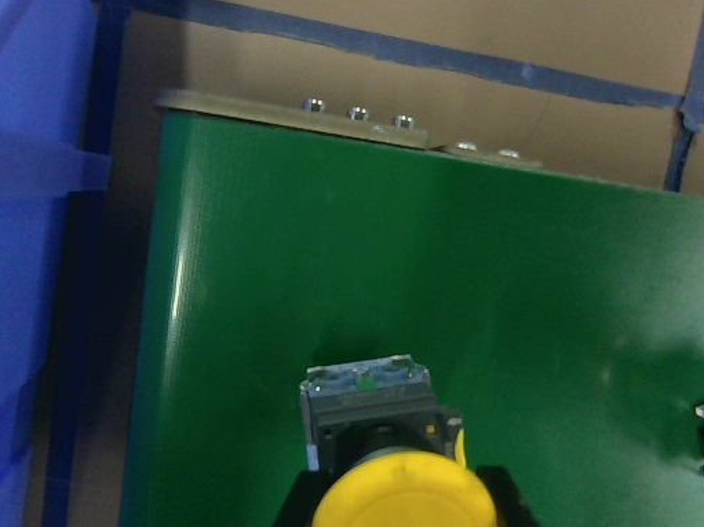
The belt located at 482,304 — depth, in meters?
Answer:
It's about 0.204 m away.
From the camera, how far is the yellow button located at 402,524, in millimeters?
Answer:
Depth: 119 mm.
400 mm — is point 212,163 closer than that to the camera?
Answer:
Yes.
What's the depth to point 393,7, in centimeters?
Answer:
I'd estimate 26.0 cm.
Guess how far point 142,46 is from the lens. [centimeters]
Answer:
Approximately 24.7 cm.
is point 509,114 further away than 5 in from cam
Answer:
Yes.
